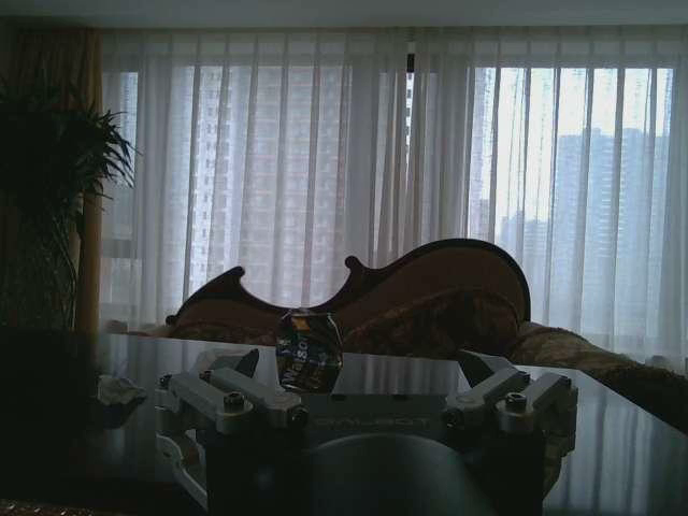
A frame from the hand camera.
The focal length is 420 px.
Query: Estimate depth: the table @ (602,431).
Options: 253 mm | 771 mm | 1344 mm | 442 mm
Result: 442 mm
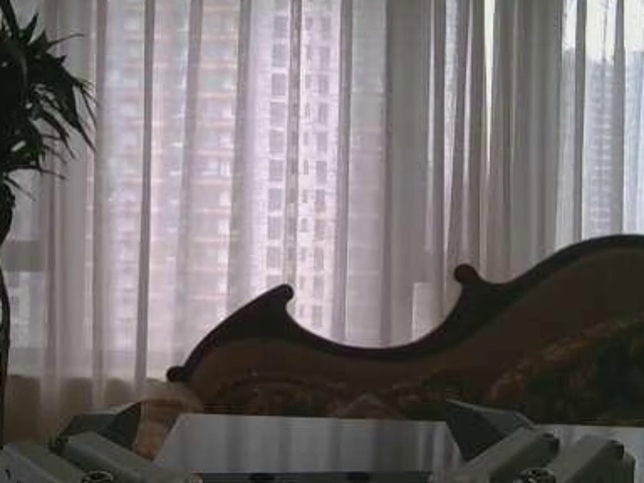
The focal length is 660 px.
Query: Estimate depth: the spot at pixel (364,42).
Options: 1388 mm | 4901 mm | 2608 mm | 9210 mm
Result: 2608 mm
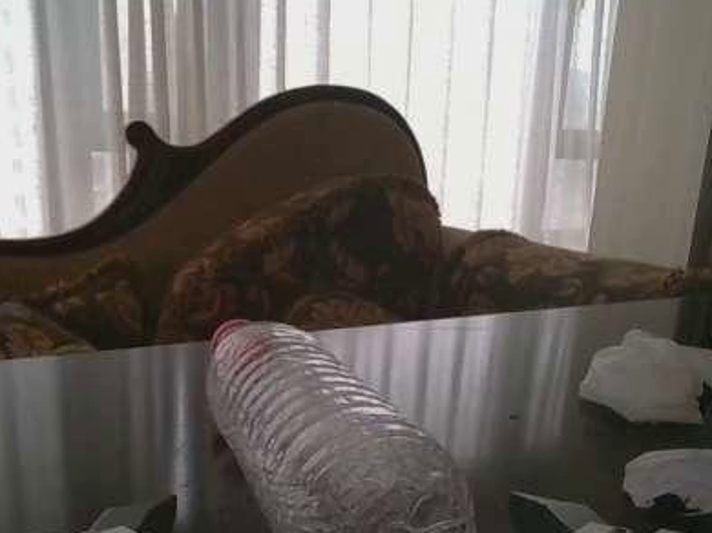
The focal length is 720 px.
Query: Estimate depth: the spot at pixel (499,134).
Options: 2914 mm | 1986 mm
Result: 2914 mm
